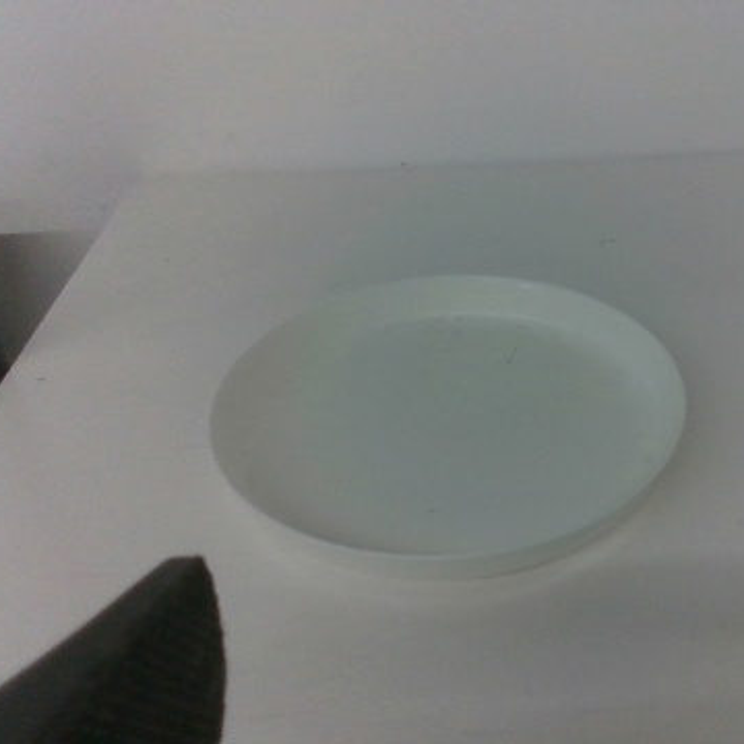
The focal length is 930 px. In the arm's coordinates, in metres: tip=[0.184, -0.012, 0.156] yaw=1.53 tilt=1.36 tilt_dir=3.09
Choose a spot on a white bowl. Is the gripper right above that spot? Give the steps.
White bowl: pixel (449, 420)
Where the gripper would land: below the picture
Offset right in the picture ≈ -0.015 m
Offset up in the picture ≈ 0.232 m
Picture right, in the arm's axes = (cos(yaw), sin(yaw)) = (cos(1.53), sin(1.53)) = (0.041, 0.999)
Picture up, in the arm's axes = (-sin(yaw), cos(yaw)) = (-0.999, 0.041)
Move = offset right * picture right + offset up * picture up = -0.015 * (0.041, 0.999) + 0.232 * (-0.999, 0.041) = (-0.232, -0.005) m
Target = tip + move = (0.184, -0.012) + (-0.232, -0.005) = (-0.048, -0.017) m
Distance to move = sqrt((-0.232)^2 + (-0.005)^2) = 0.232 m
Lined up (within 0.02 m)? 0.232 >= 0.02, so no
